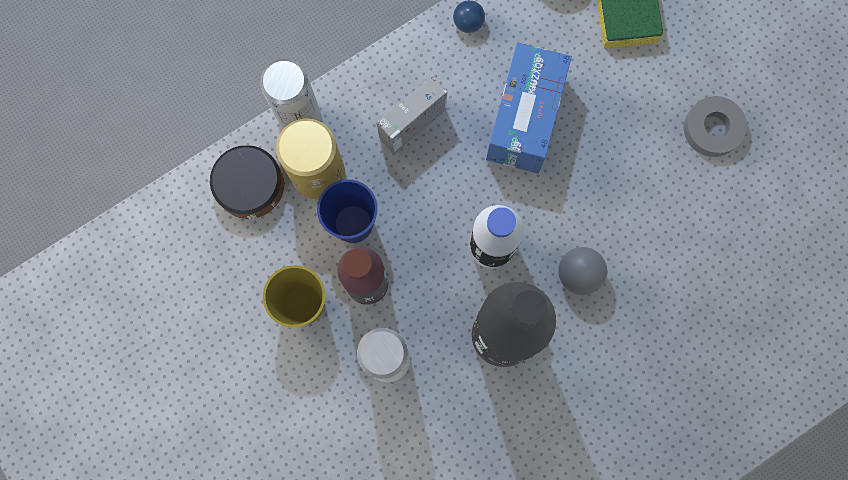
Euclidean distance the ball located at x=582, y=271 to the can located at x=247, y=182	406 millimetres
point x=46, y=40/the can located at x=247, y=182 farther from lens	point x=46, y=40
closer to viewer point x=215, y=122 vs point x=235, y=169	point x=235, y=169
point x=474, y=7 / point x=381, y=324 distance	402 millimetres
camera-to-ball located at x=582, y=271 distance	1067 millimetres
